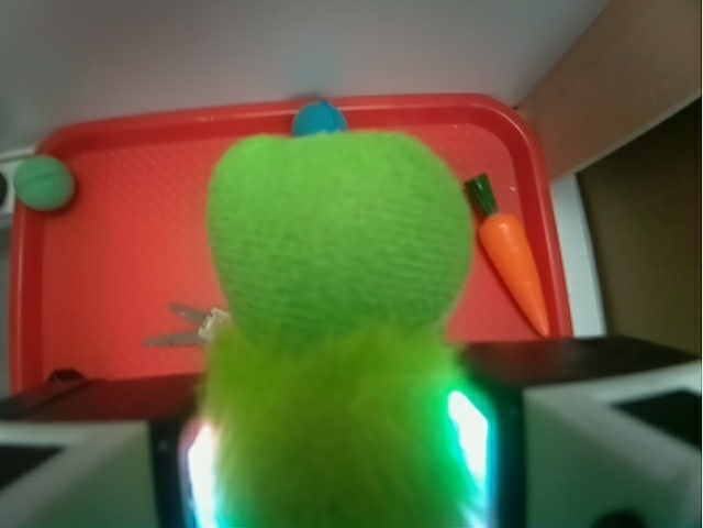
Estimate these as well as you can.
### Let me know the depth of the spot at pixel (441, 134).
29.1 centimeters.

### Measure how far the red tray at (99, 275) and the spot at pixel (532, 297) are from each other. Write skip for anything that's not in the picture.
32.1 centimeters.

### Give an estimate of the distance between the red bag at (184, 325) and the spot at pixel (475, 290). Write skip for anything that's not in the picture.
skip

